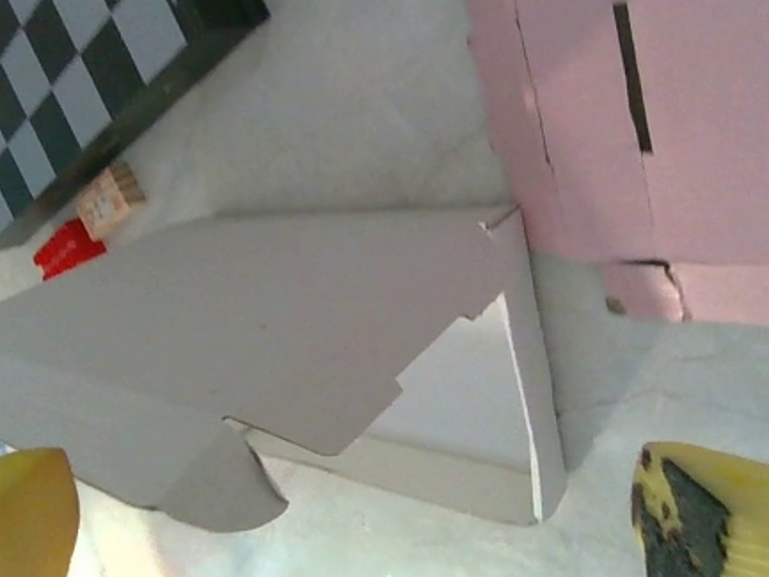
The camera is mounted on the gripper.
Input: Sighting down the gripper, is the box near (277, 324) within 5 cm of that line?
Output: no
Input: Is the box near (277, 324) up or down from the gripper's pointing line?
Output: Shift down.
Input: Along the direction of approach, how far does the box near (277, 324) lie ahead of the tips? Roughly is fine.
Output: About 12 cm along the axis.
